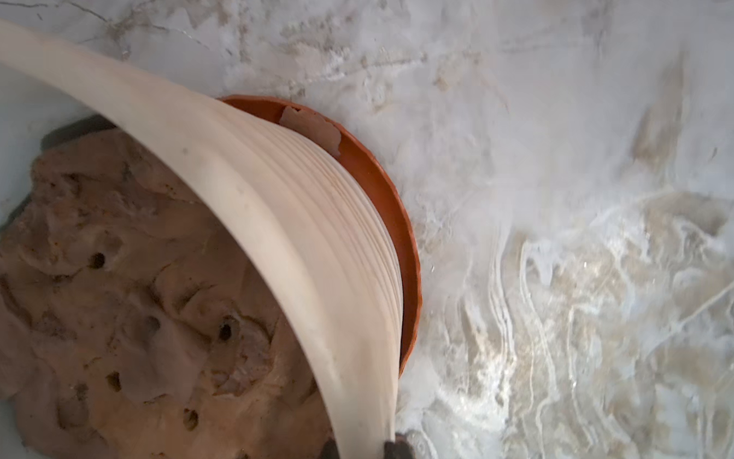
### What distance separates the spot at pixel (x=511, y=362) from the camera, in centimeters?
Approx. 24.0 cm

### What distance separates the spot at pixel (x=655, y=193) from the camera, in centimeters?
Approx. 21.4 cm

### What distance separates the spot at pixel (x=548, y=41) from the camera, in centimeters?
Approx. 21.1 cm

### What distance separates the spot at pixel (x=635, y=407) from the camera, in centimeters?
Approx. 23.3 cm

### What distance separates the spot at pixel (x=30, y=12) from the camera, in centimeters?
Approx. 25.3 cm

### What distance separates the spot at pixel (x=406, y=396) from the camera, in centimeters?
Approx. 25.5 cm

